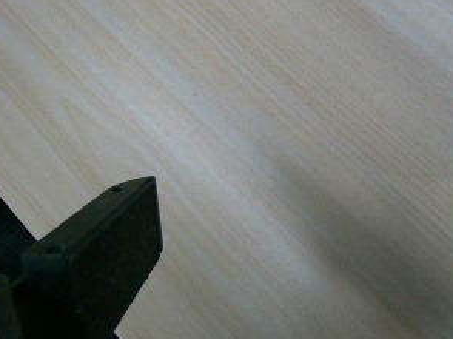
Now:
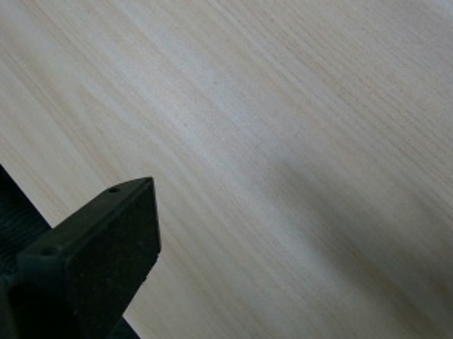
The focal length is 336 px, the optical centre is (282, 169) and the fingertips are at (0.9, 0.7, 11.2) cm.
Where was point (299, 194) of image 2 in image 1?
[274, 195]
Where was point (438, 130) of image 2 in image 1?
[395, 134]
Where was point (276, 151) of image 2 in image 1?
[252, 156]
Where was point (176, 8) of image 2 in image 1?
[158, 26]
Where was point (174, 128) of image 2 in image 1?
[156, 137]
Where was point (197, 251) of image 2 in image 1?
[179, 253]
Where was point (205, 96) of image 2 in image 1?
[186, 106]
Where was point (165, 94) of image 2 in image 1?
[148, 105]
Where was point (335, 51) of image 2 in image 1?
[303, 65]
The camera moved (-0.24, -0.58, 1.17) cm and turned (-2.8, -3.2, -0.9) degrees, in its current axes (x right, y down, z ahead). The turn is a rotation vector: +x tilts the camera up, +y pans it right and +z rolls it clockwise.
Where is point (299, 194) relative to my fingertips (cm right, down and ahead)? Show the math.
Match in image 1: (274, 195)
Lens distortion: small
With the camera's turn undone = (274, 195) rotated by (2.8, 3.2, 0.9) degrees = (292, 179)
Parallax in y = 179 - 194 = -15 px
Pixels from centre = 179 - 169 = 10 px
Depth = (focal length * move down - pixels from centre * move ahead) / parallax = (336 * (-0.58) - 10 * 1.17) / (-15) = (-194.88 - 11.7) / (-15) = -206.58 / (-15) = 13.8 cm
Right of the camera = (x - centre x) * depth / focal length = (299 - 282) * 13.8 / 336 = 0.7 cm
Down from the camera = (y - centre y) * depth / focal length = (194 - 169) * 13.8 / 336 = 1.0 cm
Offset = (right, down, depth) - fingertips = (0.7, 1.0, 13.8) - (0.9, 0.7, 11.2) = (-0.2, 0.3, 2.6) cm
Between the fingers? no
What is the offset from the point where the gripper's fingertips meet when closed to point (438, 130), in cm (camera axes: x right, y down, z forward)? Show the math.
Match in image 1: (395, 134)
Lens distortion: small
With the camera's turn undone = (395, 134) rotated by (2.8, 3.2, 0.9) degrees = (418, 118)
Parallax in x = 418 - 438 = -20 px
Pixels from centre = 418 - 282 = 136 px
Depth = (focal length * move right - pixels from centre * move ahead) / parallax = (336 * (-0.24) - 136 * 1.17) / (-20) = (-80.64 - 159.12) / (-20) = -239.76 / (-20) = 12.0 cm
Right of the camera = (x - centre x) * depth / focal length = (438 - 282) * 12.0 / 336 = 5.6 cm
Down from the camera = (y - centre y) * depth / focal length = (130 - 169) * 12.0 / 336 = -1.4 cm
Offset = (right, down, depth) - fingertips = (5.6, -1.4, 12.0) - (0.9, 0.7, 11.2) = (4.7, -2.1, 0.8) cm
Between the fingers? maybe
